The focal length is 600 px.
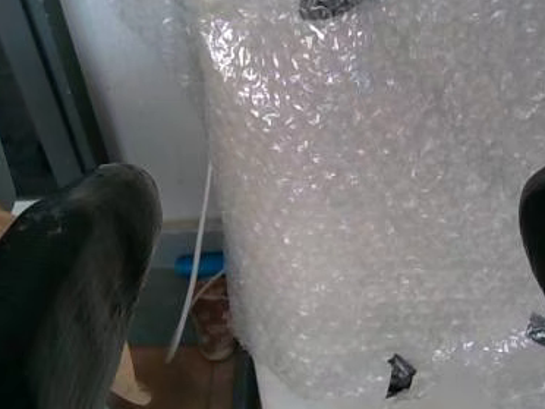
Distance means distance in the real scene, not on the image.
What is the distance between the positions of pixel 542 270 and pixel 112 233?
0.218 feet

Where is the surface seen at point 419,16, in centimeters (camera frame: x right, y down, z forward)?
(7.1, -9.1, 27.7)

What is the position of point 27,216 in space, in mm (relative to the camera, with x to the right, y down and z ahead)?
(-31, 1, 78)

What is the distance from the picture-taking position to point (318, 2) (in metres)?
0.281

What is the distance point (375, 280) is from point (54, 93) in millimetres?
720

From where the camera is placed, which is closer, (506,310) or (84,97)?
(506,310)

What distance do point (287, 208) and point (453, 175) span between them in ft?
0.313

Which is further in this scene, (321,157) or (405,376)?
(405,376)

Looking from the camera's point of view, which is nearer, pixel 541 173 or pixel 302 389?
pixel 541 173

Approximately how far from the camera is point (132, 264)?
0.305 ft

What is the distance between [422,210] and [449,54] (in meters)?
0.089

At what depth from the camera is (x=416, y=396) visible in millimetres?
394

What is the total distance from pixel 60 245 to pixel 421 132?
25.9cm

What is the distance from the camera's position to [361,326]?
0.375 m

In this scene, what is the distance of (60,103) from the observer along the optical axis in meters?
0.930

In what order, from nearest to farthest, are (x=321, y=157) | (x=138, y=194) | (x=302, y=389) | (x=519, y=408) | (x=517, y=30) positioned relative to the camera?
(x=138, y=194) < (x=517, y=30) < (x=321, y=157) < (x=519, y=408) < (x=302, y=389)

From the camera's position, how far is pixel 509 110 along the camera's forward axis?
29.3 centimetres

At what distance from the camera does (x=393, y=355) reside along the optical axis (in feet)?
1.255

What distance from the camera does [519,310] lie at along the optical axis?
0.353 meters

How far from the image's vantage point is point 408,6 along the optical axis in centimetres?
27.5

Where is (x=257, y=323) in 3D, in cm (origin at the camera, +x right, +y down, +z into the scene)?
(-1.0, 7.9, 41.0)

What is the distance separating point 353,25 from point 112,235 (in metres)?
0.229

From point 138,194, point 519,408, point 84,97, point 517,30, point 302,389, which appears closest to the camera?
point 138,194
